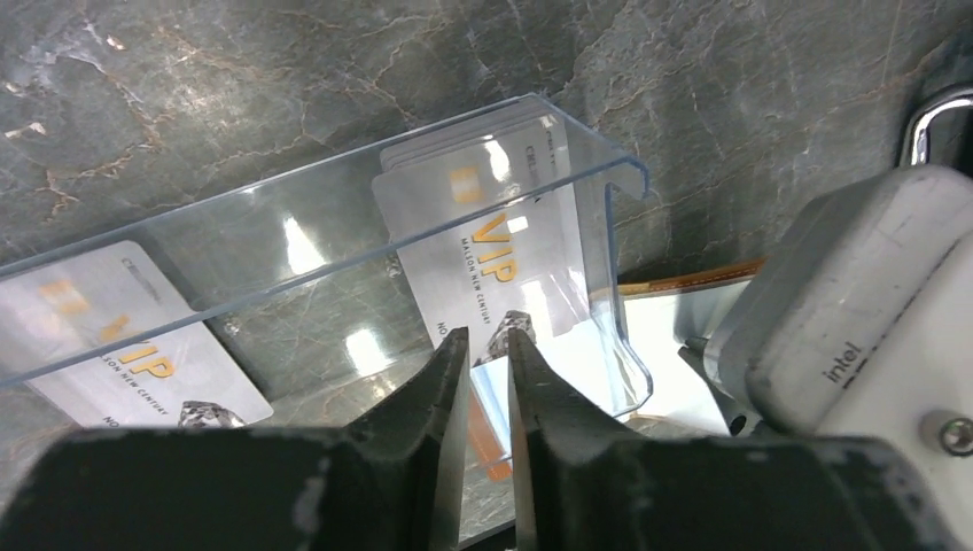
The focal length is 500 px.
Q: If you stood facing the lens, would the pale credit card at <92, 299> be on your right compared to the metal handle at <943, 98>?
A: yes
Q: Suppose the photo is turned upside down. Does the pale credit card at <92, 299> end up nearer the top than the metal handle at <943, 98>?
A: yes
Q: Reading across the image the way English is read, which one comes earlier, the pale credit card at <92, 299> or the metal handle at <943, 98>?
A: the pale credit card
